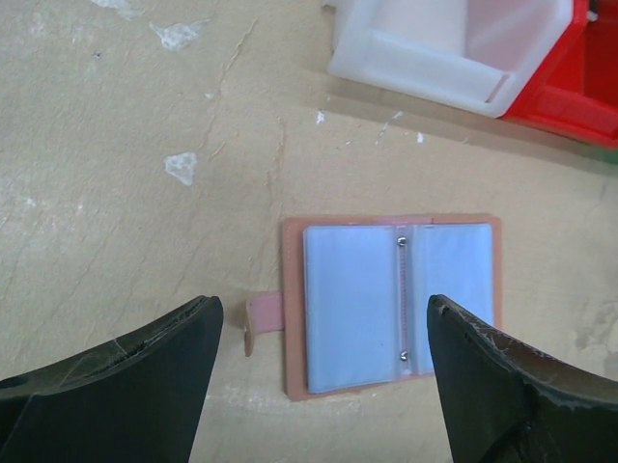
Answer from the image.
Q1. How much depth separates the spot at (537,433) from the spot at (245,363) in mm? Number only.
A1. 168

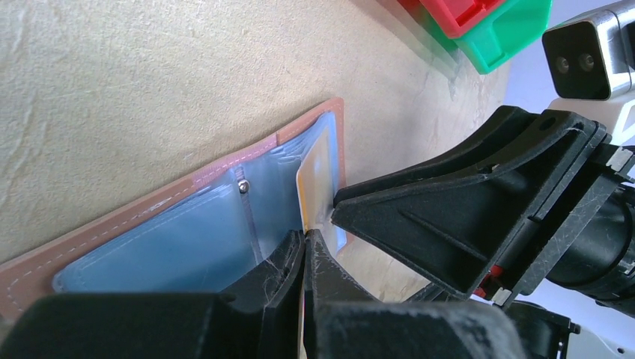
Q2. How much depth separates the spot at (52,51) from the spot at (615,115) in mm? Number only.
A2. 71

